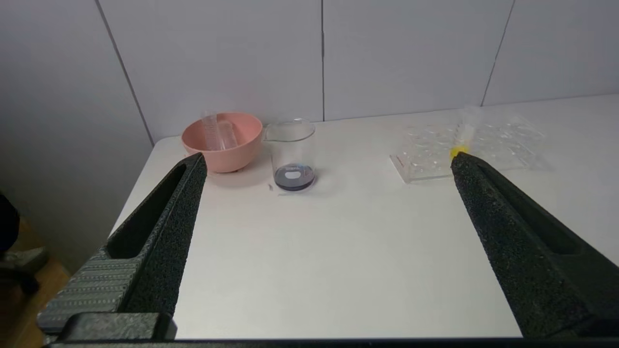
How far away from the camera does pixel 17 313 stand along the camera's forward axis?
3.884ft

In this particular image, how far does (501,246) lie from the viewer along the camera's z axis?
89 mm

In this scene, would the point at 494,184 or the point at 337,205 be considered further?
the point at 337,205

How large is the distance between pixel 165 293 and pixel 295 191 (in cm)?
45.8

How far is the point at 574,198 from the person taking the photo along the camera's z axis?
1.612ft

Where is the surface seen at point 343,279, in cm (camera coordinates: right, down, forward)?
(4.8, 13.8, 40.1)

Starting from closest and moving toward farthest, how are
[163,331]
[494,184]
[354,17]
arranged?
[163,331] < [494,184] < [354,17]

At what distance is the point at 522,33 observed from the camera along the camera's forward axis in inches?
26.57

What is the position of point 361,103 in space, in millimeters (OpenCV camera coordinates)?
(129, -160, 735)

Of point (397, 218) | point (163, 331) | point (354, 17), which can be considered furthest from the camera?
point (354, 17)

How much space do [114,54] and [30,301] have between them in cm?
120.3

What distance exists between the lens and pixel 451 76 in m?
0.719

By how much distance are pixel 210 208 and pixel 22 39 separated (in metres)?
0.459

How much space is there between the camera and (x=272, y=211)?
50.5 cm

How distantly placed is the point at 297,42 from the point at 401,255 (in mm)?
450

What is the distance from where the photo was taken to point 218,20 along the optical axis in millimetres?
580

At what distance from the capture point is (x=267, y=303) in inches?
14.93

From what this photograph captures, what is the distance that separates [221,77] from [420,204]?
0.463 meters

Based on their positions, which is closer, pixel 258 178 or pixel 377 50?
pixel 258 178

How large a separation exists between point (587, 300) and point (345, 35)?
0.644 metres

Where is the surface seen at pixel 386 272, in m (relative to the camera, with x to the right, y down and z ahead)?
(0.104, 0.131, 0.404)

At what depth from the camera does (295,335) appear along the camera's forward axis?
346mm
